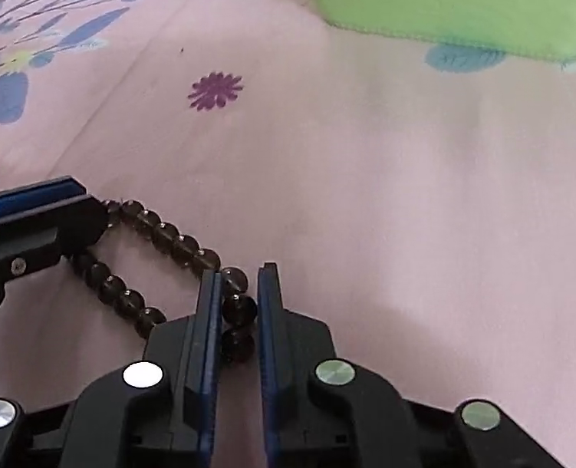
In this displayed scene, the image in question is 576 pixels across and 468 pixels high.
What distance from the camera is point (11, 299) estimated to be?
14.7cm

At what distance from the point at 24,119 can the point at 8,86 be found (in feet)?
0.178

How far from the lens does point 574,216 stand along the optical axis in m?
0.126

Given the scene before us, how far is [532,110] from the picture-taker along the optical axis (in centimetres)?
15.4

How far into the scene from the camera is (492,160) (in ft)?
0.474

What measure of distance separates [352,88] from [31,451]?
0.163 metres

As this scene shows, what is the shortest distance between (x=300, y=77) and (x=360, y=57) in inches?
1.12

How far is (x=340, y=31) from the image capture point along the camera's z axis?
20.7 centimetres

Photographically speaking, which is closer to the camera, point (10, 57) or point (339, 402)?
point (339, 402)

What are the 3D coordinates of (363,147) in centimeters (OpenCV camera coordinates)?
(2.6, -2.9, 15.9)

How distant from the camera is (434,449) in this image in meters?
0.073

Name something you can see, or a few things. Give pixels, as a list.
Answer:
- bracelet (149,232)

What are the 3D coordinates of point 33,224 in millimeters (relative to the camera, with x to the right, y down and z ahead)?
(-76, -1, 128)

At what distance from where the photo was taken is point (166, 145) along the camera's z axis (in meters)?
0.180

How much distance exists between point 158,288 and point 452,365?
8.8 centimetres

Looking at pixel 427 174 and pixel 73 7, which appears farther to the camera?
pixel 73 7

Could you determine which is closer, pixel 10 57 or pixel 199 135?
pixel 199 135

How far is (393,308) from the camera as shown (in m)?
0.123
